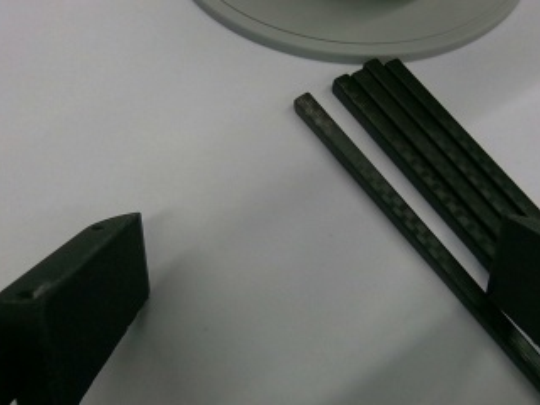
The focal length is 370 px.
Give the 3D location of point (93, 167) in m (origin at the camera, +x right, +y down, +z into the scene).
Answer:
(-0.055, -0.011, 0.117)

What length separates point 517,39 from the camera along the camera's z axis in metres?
0.13

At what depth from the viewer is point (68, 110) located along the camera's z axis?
126mm

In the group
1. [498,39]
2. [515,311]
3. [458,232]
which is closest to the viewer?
[515,311]

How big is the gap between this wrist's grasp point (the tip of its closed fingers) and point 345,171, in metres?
0.02

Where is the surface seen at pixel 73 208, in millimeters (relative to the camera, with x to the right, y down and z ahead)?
(-59, 2, 112)

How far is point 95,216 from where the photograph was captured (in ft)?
0.36

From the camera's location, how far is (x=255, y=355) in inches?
3.68

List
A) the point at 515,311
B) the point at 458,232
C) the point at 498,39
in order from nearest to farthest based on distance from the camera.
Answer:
the point at 515,311
the point at 458,232
the point at 498,39

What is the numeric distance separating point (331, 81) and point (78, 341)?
107 mm

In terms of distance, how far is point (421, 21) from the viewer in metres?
0.13

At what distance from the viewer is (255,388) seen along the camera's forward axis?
0.09 m

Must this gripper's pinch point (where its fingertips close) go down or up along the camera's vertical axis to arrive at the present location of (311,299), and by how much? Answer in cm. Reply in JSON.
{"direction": "down", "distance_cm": 1.9}

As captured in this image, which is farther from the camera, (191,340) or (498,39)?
(498,39)

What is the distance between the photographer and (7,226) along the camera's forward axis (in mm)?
110

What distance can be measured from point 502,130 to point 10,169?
159mm

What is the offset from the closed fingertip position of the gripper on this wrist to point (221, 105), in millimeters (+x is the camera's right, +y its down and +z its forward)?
(-31, -40, 12)

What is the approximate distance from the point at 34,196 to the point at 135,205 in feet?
0.10

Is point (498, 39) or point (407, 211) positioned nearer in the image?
point (407, 211)

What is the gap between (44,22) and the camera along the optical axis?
14.3 cm

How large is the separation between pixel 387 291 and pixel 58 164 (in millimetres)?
107

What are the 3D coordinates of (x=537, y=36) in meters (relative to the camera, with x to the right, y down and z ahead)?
(0.101, -0.063, 0.134)

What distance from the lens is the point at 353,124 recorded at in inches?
4.73

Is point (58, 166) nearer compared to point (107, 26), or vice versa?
point (58, 166)

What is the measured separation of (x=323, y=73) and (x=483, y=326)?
94mm

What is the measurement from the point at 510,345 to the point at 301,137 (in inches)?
3.23

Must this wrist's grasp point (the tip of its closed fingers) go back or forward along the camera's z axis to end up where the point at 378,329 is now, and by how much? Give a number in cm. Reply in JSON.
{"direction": "back", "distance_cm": 1.8}
